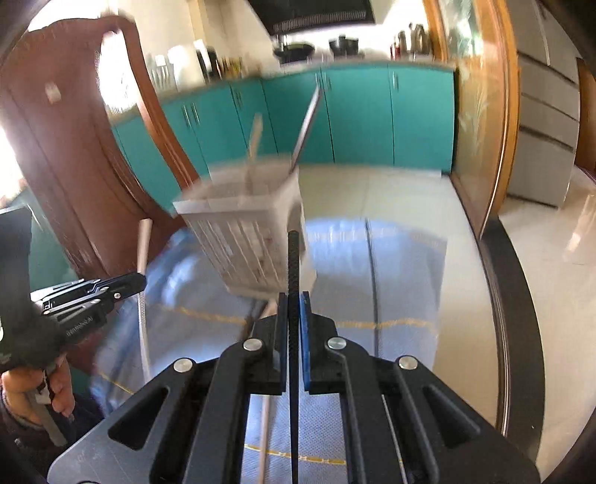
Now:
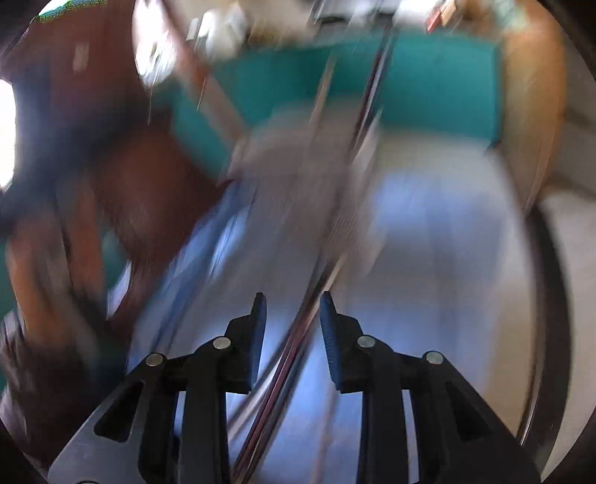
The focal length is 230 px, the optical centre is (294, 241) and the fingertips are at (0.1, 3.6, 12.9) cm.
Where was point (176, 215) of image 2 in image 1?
[132, 249]
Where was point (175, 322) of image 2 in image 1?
[134, 351]
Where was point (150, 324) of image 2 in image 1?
[108, 356]
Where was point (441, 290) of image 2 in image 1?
[379, 316]
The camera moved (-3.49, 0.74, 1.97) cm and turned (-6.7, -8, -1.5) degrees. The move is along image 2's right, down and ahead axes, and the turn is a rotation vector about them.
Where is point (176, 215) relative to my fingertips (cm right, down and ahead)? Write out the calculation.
Same point in image 1: (132, 249)
Lens distortion: too large to triangulate
Depth ~ 30.7 cm
Right of the camera ~ -17.6 cm
Down from the camera ~ -3.8 cm
From the fingertips = (right, down, depth) - fingertips = (-17.6, -3.8, 30.7) - (0.1, 3.6, 12.9) = (-17.7, -7.4, 17.8) cm
Between the fingers? no
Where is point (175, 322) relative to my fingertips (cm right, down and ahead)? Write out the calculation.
Same point in image 1: (134, 351)
Lens distortion: too large to triangulate
Depth ~ 29.0 cm
Right of the camera ~ -17.6 cm
Down from the camera ~ 11.9 cm
From the fingertips = (right, down, depth) - fingertips = (-17.6, 11.9, 29.0) - (0.1, 3.6, 12.9) = (-17.7, 8.3, 16.1) cm
Between the fingers? no
